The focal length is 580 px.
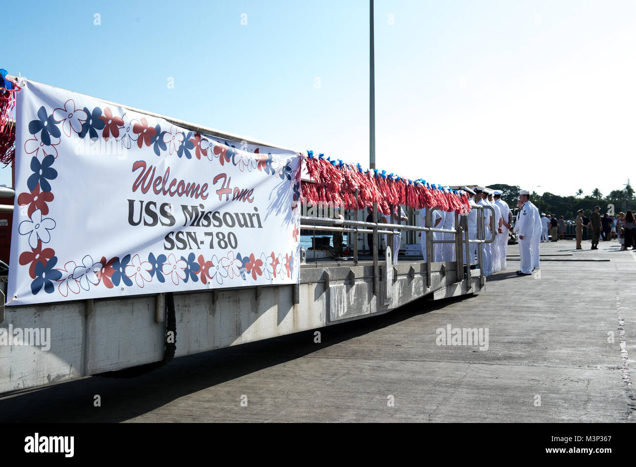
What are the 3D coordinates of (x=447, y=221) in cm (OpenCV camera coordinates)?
(334, -31, 1488)

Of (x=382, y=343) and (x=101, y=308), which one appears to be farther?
(x=382, y=343)

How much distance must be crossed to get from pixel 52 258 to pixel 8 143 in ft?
3.03

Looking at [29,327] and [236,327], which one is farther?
[236,327]

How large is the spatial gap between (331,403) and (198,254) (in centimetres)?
173

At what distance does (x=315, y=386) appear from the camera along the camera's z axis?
5582 millimetres

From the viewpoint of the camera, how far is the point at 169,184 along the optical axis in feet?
15.7

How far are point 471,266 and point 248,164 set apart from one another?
8.11 m

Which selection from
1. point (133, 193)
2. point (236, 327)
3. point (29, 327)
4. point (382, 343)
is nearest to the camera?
point (29, 327)

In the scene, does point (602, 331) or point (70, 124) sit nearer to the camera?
point (70, 124)

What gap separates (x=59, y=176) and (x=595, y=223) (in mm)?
30274

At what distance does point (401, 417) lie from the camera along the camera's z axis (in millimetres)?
4516

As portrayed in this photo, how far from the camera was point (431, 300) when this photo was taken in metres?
11.8

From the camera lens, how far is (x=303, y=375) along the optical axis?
6.04m

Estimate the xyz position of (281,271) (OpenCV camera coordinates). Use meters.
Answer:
(-0.39, 0.40, 6.13)

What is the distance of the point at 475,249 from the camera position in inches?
572

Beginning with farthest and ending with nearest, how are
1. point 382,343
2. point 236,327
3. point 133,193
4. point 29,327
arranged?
1. point 382,343
2. point 236,327
3. point 133,193
4. point 29,327

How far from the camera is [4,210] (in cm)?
373

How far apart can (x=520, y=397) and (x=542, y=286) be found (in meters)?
9.42

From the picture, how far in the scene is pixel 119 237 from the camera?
14.3 ft

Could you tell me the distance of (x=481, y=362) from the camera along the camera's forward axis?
642 cm

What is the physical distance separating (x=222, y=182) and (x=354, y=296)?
9.79 feet

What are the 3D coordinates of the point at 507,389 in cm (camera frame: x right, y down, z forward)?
(173, 143, 530)
